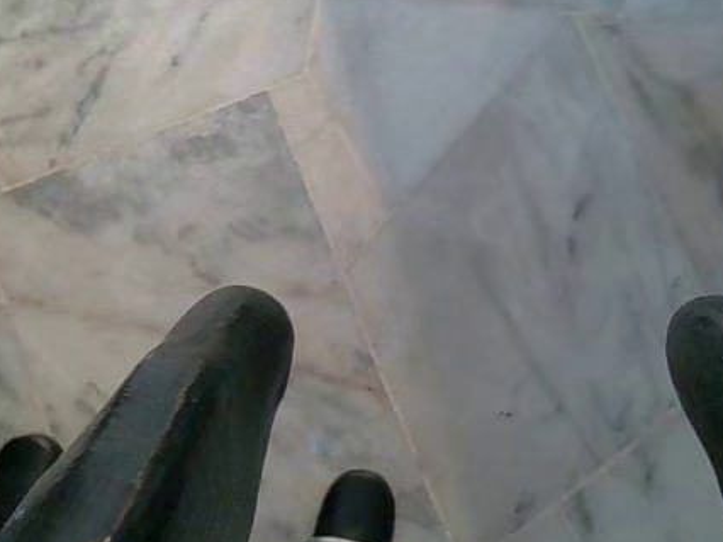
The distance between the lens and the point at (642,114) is 26.7 inches.
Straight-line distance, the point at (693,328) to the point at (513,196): 23.5 inches.
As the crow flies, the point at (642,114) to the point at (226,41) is 16.9 inches.
